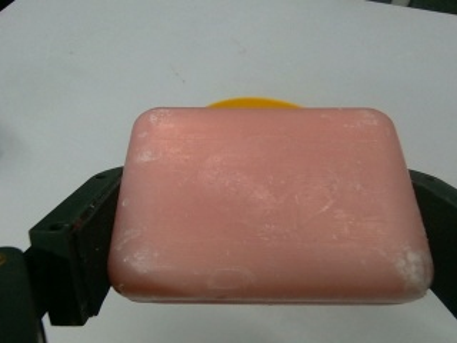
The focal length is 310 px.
- the pink soap bar seen at <269, 217> overall length: 7.0 cm
- the pink soap bar seen at <269, 217>_width: 4.8 cm
- the pink soap bar seen at <269, 217> camera distance: 7.0 cm
